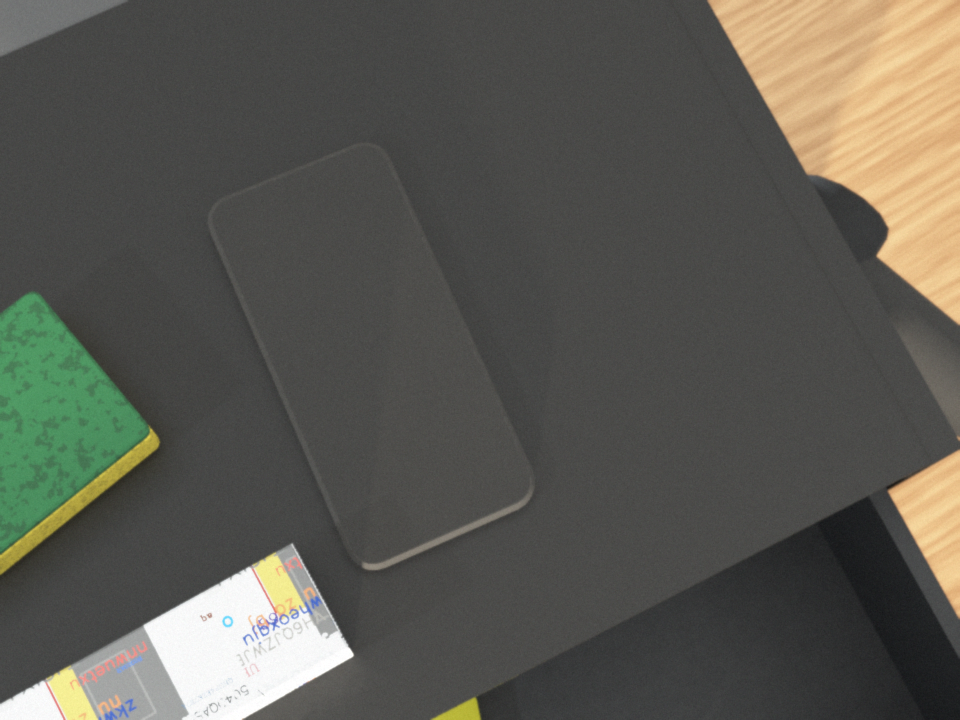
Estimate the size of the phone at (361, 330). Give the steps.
Physical size: about 15.7 cm
Edges: (293, 169), (451, 538)
Apparent size = sqrt((451 - 293)^2 + (538 - 169)^2) = 401 px
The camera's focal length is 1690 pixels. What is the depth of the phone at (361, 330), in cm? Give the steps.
Distance = focal length * physical size / apparent size = 1690 * 15.7 / 401 = 66.2 cm
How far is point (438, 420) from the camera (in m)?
0.640
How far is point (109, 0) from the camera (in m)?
2.039
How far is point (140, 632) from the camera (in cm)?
58.8
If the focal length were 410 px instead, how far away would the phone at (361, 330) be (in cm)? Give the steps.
Distance = focal length * physical size / apparent size = 410 * 15.7 / 401 = 16.1 cm
